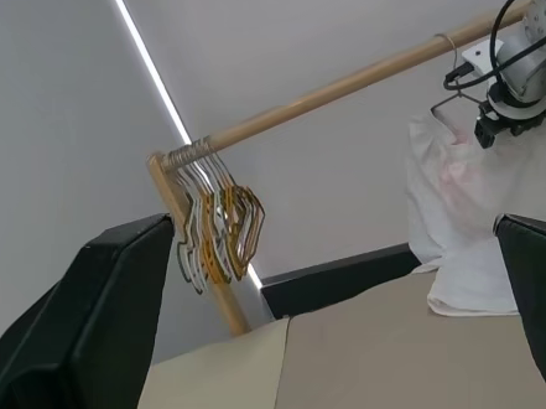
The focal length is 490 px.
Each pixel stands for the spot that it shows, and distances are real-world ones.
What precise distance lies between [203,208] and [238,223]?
6.1 cm

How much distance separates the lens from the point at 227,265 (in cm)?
69.1

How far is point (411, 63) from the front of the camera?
66.9 centimetres

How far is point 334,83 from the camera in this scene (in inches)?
27.91

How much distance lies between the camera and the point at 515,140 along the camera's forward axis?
59.2 cm

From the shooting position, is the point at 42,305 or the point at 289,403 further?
the point at 289,403

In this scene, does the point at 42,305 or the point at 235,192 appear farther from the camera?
the point at 235,192

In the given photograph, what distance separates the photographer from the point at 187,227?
75.8 cm

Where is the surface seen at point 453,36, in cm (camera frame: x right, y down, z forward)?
(23.8, -22.2, 63.5)

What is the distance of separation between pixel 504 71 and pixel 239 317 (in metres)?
0.541

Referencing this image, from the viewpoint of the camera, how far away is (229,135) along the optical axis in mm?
763

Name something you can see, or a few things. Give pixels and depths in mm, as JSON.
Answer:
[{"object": "wooden rail", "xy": [363, 74], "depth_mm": 691}, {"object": "white shorts", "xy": [473, 206], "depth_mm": 678}]

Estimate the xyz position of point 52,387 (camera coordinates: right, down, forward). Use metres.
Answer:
(-0.028, 0.023, 0.062)

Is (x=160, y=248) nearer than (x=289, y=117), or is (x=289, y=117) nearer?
(x=160, y=248)

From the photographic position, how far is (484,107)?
522 millimetres

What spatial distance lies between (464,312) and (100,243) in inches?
22.93

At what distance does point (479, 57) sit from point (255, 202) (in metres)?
0.489

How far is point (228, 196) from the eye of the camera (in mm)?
783
